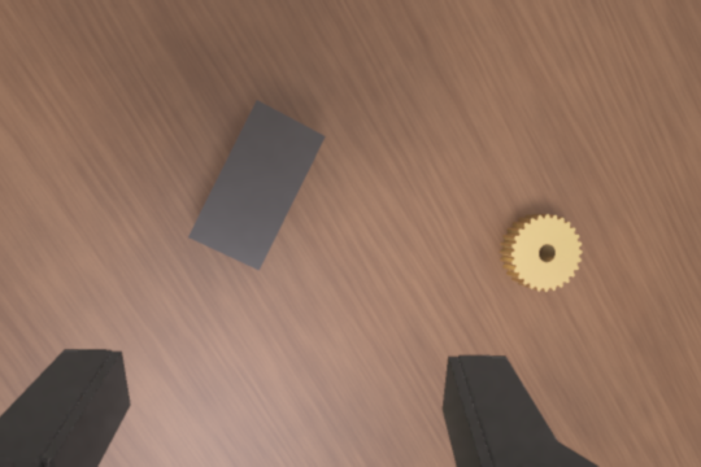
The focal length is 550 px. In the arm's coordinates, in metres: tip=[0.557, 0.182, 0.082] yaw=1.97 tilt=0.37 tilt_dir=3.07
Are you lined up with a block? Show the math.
Block: pixel (257, 186)
Where the gripper would land: (262, 285)
Error right in the picture ≈ -0.003 m
Error up in the picture ≈ 0.040 m
Picture right, in the arm's axes = (cos(yaw), sin(yaw)) = (cos(1.97), sin(1.97)) = (-0.389, 0.921)
Picture up, in the arm's axes = (-sin(yaw), cos(yaw)) = (-0.921, -0.389)
Move = error right * picture right + error up * picture up = -0.003 * (-0.389, 0.921) + 0.040 * (-0.921, -0.389) = (-0.036, -0.018) m
New position = tip + move = (0.557, 0.182) + (-0.036, -0.018) = (0.521, 0.164) m
Distance to move = sqrt((-0.036)^2 + (-0.018)^2) = 0.040 m
Lined up (within 0.02 m)? 0.040 >= 0.02, so no
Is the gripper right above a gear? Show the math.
Gear: pixel (551, 257)
Where the gripper would land: (262, 285)
Error right in the picture ≈ 0.124 m
Error up in the picture ≈ 0.012 m
Picture right, in the arm's axes = (cos(yaw), sin(yaw)) = (cos(1.97), sin(1.97)) = (-0.389, 0.921)
Picture up, in the arm's axes = (-sin(yaw), cos(yaw)) = (-0.921, -0.389)
Move = error right * picture right + error up * picture up = 0.124 * (-0.389, 0.921) + 0.012 * (-0.921, -0.389) = (-0.059, 0.110) m
New position = tip + move = (0.557, 0.182) + (-0.059, 0.110) = (0.498, 0.292) m
Distance to move = sqrt((-0.059)^2 + 0.110^2) = 0.125 m
Lined up (within 0.02 m)? 0.125 >= 0.02, so no
